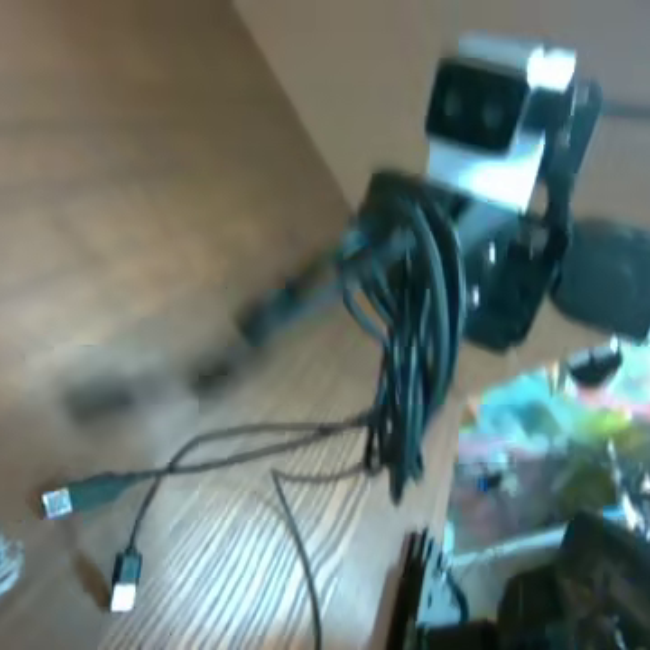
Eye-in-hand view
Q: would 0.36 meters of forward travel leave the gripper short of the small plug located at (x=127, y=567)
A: no
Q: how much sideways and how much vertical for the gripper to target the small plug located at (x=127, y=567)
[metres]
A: left: 0.087 meters, down: 0.189 meters
